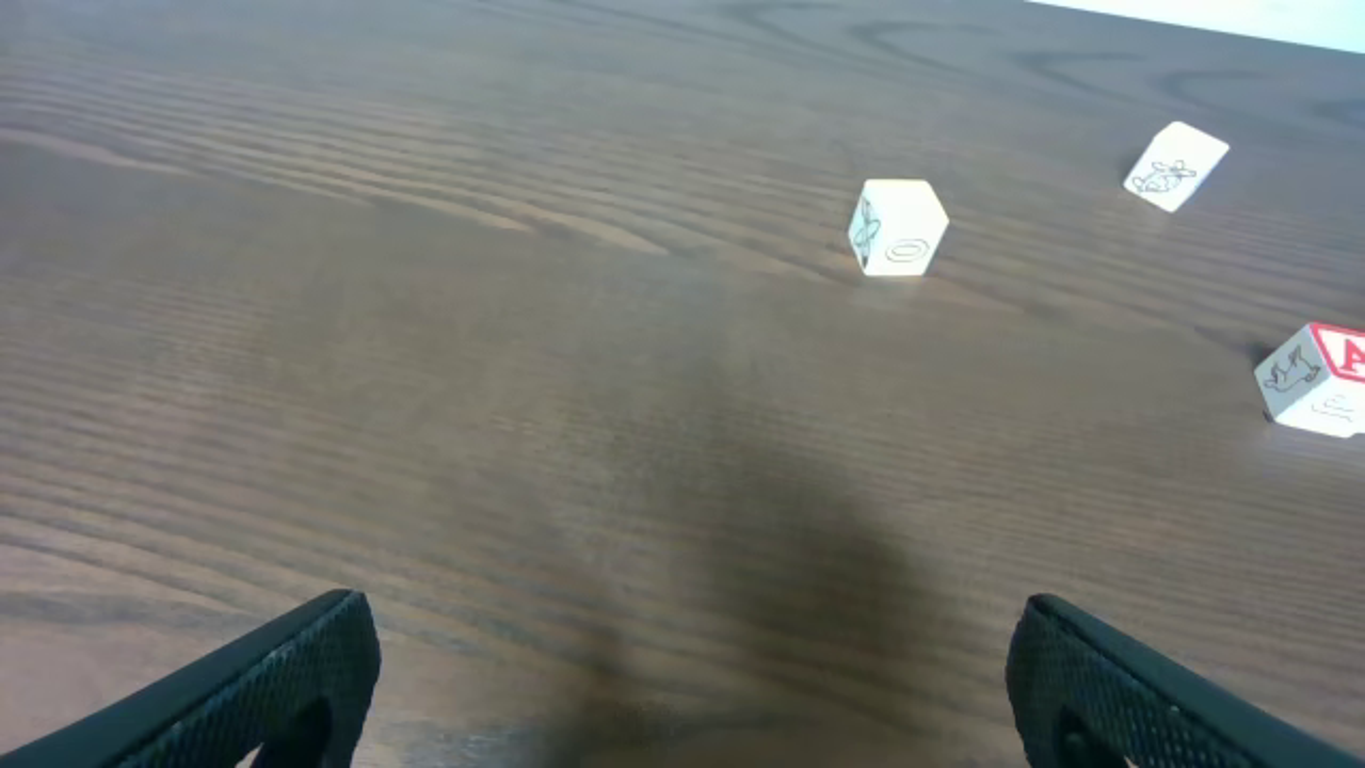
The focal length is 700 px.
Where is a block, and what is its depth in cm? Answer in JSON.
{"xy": [898, 227], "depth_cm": 29.3}
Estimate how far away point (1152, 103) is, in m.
0.436
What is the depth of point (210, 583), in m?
0.205
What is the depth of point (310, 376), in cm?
25.2
